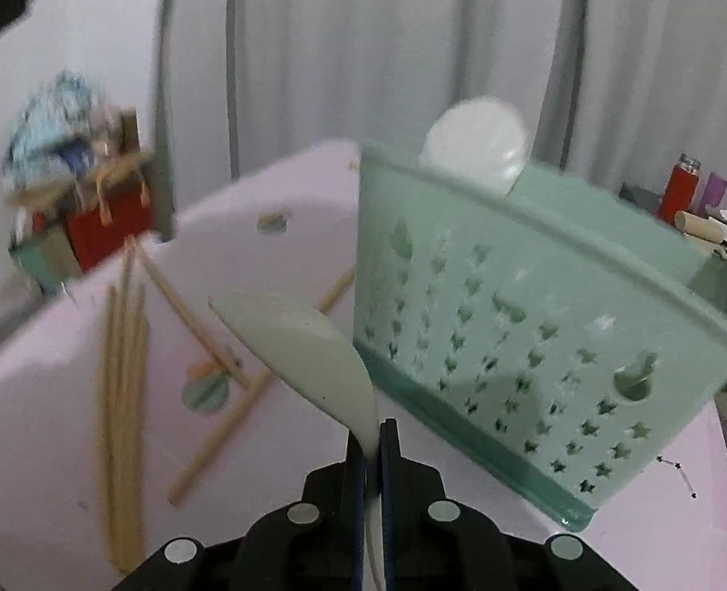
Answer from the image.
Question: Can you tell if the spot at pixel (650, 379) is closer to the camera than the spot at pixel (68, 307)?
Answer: Yep

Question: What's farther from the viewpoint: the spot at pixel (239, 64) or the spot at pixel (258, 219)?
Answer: The spot at pixel (239, 64)

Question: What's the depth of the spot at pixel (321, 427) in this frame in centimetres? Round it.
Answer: 22 centimeters

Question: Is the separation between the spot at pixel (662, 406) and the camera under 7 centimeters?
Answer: Nope

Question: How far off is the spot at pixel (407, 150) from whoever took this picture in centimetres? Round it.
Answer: 117 centimeters

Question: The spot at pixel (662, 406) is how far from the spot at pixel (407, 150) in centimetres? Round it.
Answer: 116 centimeters

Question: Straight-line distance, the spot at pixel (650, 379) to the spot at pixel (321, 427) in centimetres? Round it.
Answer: 18 centimeters

